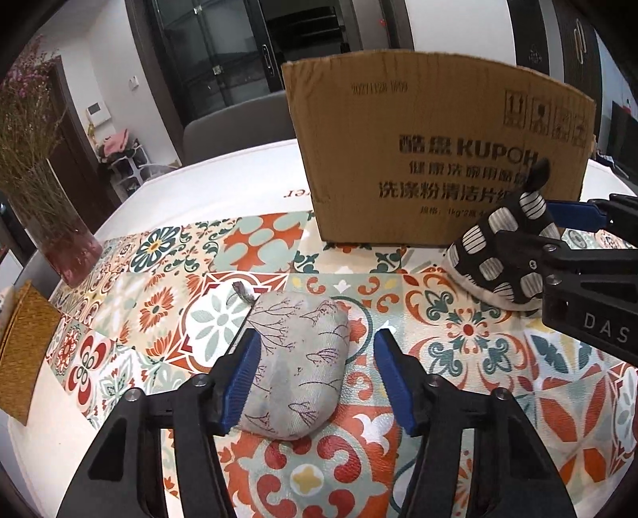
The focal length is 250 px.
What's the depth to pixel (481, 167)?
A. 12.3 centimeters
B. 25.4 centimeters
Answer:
A. 12.3 centimeters
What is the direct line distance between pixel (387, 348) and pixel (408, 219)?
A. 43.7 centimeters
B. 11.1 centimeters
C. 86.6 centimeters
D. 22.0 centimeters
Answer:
B. 11.1 centimeters
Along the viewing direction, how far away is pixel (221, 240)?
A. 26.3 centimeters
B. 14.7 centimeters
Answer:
A. 26.3 centimeters
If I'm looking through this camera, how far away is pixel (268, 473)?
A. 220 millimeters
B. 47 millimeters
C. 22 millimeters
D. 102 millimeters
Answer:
D. 102 millimeters
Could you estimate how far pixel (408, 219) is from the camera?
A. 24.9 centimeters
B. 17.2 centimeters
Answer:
B. 17.2 centimeters
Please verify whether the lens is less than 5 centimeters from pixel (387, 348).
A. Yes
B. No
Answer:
B. No
